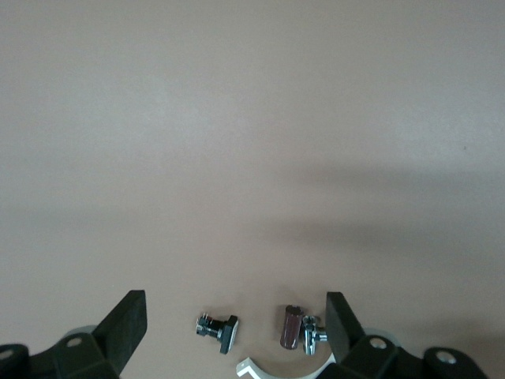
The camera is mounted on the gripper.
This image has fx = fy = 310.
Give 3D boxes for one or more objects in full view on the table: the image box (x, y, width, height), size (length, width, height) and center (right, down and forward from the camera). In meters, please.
1. black metal bolt: [196, 313, 42, 42], [0.064, 0.049, 0.030], [-0.059, 0.228, 0.488] m

